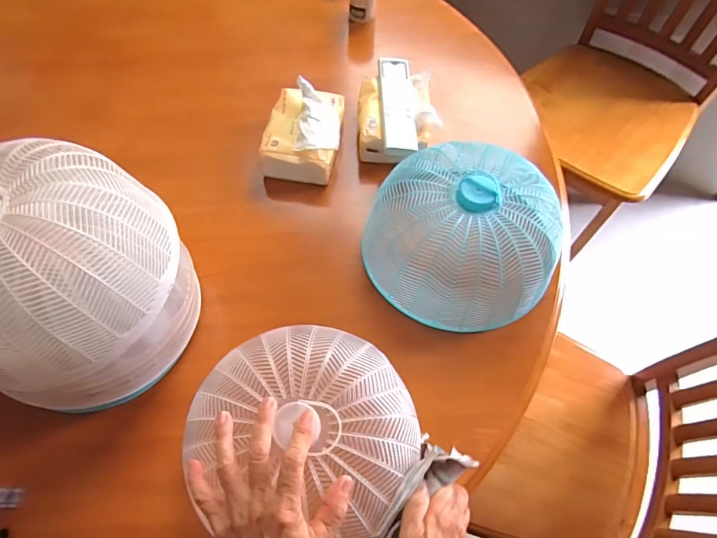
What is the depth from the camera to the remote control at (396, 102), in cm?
62.8
